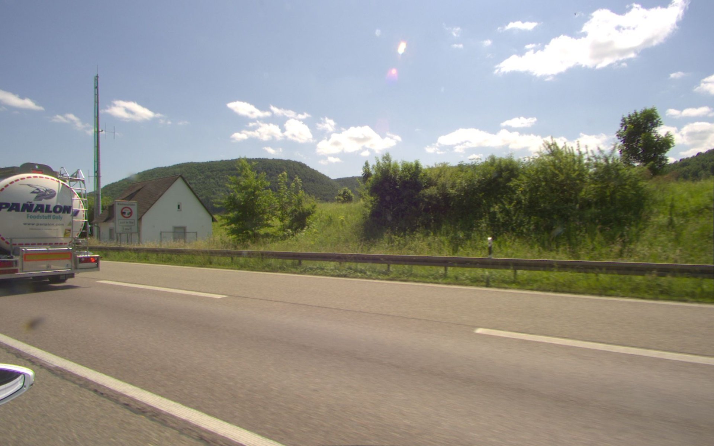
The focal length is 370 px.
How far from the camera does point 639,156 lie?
2068 centimetres

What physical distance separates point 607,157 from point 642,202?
233 cm

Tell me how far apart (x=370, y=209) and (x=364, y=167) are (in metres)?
14.8

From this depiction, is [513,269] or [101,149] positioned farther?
[101,149]

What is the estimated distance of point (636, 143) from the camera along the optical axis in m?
20.8

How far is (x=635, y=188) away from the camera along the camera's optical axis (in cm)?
1365

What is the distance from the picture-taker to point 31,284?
35.9 feet

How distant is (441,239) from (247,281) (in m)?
8.23

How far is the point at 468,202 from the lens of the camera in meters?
16.5

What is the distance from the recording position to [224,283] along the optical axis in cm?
1120

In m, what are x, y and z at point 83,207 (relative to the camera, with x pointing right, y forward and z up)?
(-7.98, 10.62, 0.61)

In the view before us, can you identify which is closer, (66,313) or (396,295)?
(66,313)

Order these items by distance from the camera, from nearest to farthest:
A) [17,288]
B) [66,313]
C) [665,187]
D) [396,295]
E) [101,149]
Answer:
[66,313] < [396,295] < [17,288] < [665,187] < [101,149]

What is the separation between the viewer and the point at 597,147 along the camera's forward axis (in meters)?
13.4

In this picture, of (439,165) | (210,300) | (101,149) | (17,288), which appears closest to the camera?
(210,300)

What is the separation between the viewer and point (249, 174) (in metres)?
24.0

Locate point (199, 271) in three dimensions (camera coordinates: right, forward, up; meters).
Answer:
(-6.46, 14.98, -1.63)

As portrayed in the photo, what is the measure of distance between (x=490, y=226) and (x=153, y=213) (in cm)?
2982

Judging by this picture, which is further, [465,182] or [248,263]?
[465,182]

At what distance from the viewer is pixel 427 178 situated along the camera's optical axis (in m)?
18.2

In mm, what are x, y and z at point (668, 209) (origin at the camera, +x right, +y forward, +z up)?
(11019, 12924, 706)

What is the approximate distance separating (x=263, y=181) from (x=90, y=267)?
13.8 metres

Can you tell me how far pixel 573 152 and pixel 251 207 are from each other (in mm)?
18637
